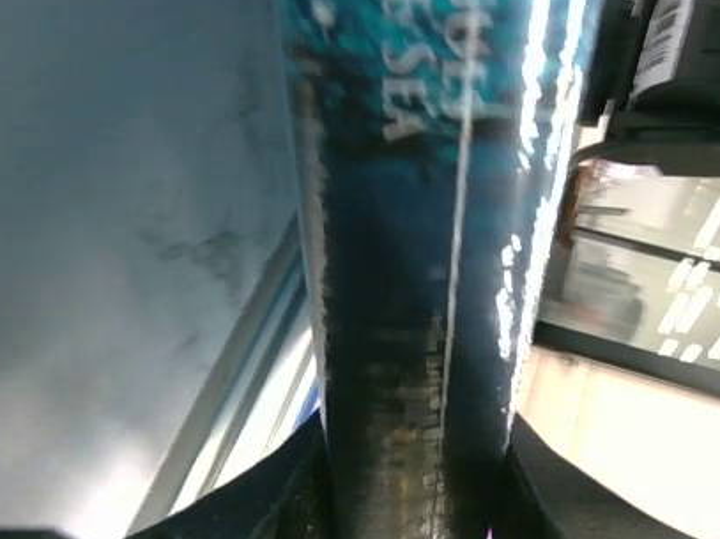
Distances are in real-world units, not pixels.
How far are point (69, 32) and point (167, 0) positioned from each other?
2.5 centimetres

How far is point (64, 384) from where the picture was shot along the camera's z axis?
0.126 meters

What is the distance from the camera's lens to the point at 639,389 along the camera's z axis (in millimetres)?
4209

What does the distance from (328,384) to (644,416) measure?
4448mm

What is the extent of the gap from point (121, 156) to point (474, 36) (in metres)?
0.088

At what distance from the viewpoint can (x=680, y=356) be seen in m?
4.377

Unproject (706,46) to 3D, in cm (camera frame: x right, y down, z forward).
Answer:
(12.5, -8.0, 24.4)

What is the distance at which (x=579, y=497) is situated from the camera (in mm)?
86

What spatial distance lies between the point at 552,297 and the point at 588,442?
1.185m

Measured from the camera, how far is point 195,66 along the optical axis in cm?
14.0

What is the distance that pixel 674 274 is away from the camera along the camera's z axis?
4.283 meters

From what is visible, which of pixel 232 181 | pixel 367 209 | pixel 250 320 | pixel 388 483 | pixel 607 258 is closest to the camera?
pixel 367 209

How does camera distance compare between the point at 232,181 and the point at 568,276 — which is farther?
the point at 568,276

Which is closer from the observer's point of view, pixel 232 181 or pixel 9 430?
pixel 9 430

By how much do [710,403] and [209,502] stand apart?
15.210 ft

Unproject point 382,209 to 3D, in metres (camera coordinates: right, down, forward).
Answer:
(0.002, -0.006, 0.066)

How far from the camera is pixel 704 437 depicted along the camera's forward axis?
3.936 meters

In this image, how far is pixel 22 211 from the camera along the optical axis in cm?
10.8

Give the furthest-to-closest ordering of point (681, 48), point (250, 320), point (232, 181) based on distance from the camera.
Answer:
point (681, 48) → point (250, 320) → point (232, 181)

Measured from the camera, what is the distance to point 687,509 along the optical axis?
12.005ft

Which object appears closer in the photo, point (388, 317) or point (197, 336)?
point (388, 317)

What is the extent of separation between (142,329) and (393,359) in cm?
8.1

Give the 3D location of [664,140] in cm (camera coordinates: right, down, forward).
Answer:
(11.9, -5.0, 26.4)
